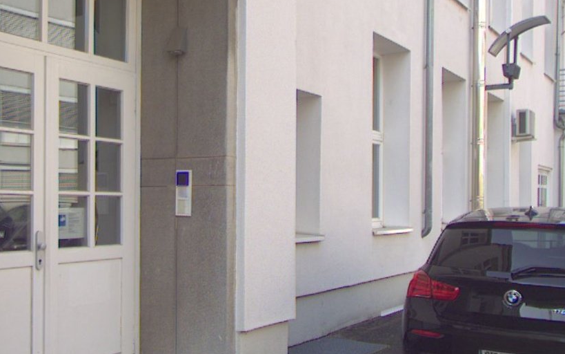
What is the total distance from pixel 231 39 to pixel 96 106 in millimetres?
1216

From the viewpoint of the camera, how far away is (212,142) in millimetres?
4991

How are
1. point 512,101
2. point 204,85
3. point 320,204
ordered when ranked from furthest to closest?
point 512,101, point 320,204, point 204,85

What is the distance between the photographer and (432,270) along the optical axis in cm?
523

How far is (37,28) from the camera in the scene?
14.5 feet

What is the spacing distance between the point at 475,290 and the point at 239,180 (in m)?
1.84

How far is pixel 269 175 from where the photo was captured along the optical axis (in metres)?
5.39

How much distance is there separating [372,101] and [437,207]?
320 centimetres

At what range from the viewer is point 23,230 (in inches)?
166

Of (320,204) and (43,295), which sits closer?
(43,295)

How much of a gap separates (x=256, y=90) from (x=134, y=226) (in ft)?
4.56

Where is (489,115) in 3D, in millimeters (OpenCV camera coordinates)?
(4146, -1196, 14940)

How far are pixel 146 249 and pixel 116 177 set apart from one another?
1.98ft

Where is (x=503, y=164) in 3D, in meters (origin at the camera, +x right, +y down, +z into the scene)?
(4.38, -0.22, 14.78)

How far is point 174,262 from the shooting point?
509cm

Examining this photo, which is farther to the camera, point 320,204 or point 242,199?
point 320,204

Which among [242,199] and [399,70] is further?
[399,70]

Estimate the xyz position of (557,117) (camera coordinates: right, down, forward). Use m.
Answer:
(7.29, -1.53, 20.05)

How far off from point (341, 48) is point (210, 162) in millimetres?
3422

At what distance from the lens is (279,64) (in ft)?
18.2

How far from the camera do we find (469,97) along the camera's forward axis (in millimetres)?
12632

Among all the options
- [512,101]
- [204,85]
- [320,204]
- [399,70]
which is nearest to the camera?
[204,85]

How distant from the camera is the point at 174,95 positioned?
5.15 m
